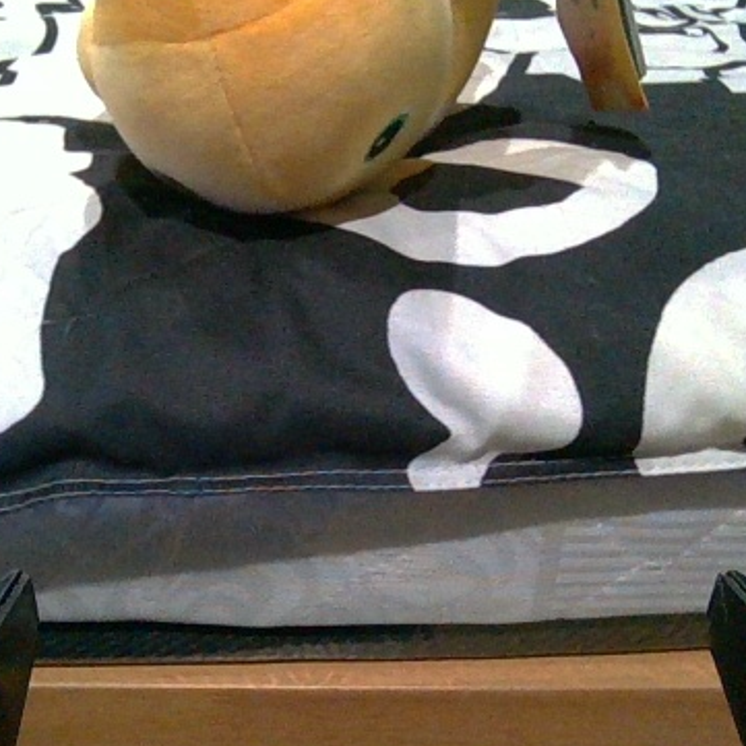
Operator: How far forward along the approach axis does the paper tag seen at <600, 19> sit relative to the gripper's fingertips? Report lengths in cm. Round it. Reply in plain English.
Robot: The paper tag seen at <600, 19> lies ahead of the gripper tips, along the gripper axis, by 24 centimetres.
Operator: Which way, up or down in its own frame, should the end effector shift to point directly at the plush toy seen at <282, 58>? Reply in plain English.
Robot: In gripper coordinates, pointing straight at the plush toy seen at <282, 58> requires the gripper to move up.
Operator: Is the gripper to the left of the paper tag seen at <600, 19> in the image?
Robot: yes
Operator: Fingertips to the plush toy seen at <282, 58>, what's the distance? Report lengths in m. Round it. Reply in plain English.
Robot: The plush toy seen at <282, 58> lies roughly 0.13 metres from the fingertips.
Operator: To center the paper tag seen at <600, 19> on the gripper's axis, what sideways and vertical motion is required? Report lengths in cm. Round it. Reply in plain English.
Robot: To center the paper tag seen at <600, 19> on the tool axis, the gripper moves 10 centimetres right and 5 centimetres up.
